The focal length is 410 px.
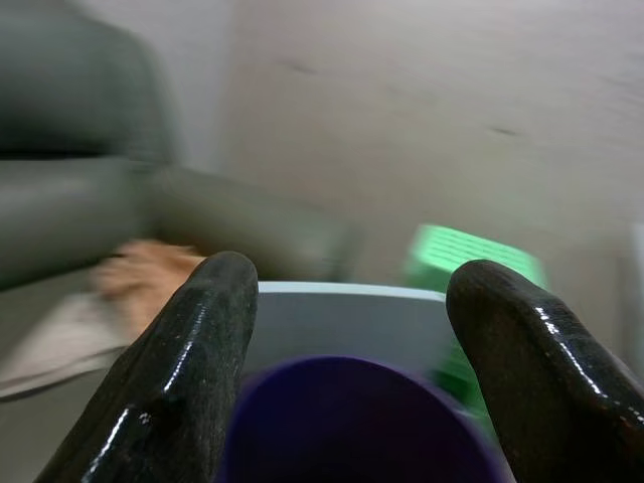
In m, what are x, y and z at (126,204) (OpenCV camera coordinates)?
(-0.463, -0.086, 0.918)

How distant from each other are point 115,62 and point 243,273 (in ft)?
3.454

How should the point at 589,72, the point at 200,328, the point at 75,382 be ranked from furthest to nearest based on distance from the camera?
the point at 589,72, the point at 75,382, the point at 200,328

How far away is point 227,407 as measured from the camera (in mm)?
77

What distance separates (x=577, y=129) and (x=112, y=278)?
1022 millimetres

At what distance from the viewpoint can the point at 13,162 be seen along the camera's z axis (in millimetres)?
795

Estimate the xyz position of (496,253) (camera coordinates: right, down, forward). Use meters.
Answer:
(0.360, 0.022, 0.882)

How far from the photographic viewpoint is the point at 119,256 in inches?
33.48

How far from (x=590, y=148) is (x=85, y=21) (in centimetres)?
113.2

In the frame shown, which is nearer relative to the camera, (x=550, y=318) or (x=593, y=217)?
(x=550, y=318)

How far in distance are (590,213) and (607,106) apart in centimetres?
23.0

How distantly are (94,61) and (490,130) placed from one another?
0.912 meters

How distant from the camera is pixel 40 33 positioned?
0.789 m

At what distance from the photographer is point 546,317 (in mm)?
69

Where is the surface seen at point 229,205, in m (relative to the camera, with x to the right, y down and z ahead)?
(-0.222, -0.082, 0.905)

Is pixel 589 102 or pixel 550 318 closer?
pixel 550 318

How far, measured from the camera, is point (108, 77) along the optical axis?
35.29 inches

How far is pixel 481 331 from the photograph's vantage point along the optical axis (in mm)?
85

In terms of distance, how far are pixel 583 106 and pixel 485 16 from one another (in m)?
0.301

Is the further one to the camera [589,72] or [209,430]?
[589,72]

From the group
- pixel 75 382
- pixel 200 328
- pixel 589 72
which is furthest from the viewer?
pixel 589 72

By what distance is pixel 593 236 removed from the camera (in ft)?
2.994

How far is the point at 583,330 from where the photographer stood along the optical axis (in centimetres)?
6.6
